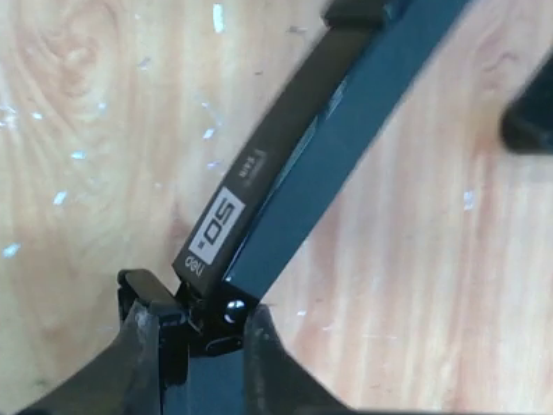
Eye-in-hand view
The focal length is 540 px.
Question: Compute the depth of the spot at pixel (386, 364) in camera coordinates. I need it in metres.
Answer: 0.252 meters.

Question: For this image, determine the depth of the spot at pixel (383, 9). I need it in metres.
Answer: 0.137 meters.

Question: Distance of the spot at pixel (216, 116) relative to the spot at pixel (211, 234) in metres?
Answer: 0.060 meters.

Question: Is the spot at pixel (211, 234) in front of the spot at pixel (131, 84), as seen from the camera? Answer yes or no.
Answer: Yes.

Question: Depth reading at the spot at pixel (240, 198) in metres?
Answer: 0.141 meters.

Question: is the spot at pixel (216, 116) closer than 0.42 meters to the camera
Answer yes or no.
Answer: Yes.

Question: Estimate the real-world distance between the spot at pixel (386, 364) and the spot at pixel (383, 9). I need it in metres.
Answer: 0.169 meters.

